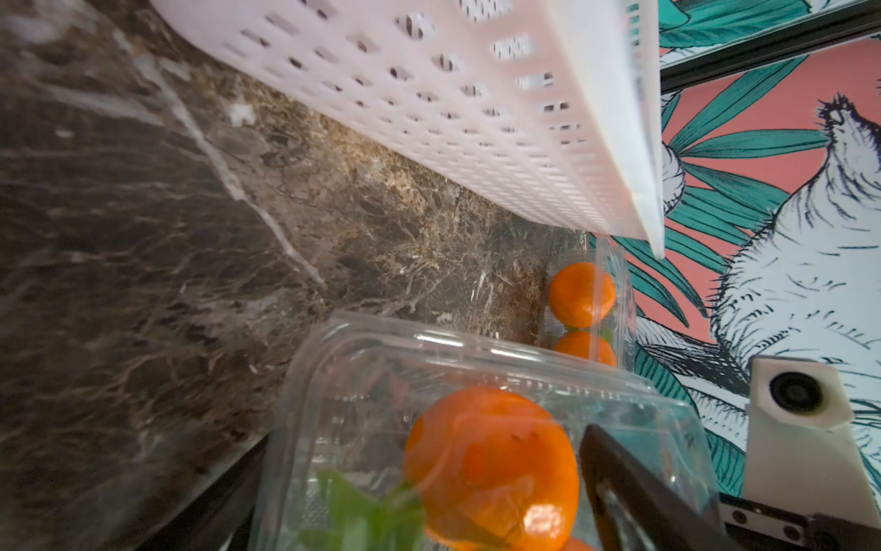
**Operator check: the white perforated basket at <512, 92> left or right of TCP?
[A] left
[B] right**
B

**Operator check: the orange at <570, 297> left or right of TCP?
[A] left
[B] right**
B

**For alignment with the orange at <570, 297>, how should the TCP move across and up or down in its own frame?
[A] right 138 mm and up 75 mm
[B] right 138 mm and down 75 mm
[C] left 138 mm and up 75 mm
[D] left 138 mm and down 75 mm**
B

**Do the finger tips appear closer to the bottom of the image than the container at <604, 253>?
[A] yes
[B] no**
A

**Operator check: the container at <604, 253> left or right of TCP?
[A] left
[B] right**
B

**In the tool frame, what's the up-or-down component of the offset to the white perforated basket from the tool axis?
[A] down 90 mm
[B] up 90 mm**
B

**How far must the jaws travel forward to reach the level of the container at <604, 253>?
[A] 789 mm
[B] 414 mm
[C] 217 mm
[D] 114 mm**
C

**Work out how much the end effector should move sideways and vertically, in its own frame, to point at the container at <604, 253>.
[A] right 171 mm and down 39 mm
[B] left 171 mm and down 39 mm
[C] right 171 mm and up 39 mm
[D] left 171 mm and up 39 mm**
A

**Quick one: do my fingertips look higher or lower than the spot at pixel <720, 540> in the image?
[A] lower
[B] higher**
B

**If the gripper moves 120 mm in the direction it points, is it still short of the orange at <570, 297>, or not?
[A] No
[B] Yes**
B

